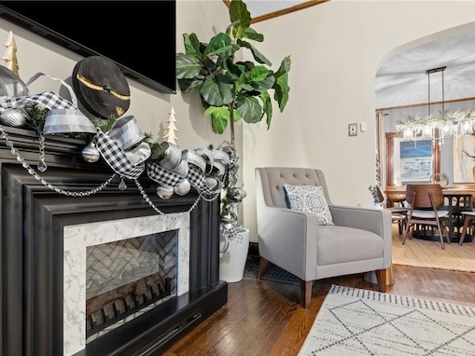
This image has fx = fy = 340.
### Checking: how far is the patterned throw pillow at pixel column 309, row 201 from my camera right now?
Its depth is about 2500 millimeters.

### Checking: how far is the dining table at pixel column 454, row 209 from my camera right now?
Its depth is about 3954 millimeters.

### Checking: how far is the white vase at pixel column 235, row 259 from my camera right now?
Its depth is about 2487 millimeters.

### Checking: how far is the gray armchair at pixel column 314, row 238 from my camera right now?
Its depth is about 2029 millimeters.

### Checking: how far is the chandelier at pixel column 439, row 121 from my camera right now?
Its depth is about 4635 millimeters.

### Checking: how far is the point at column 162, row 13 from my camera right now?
Its depth is about 2065 millimeters.

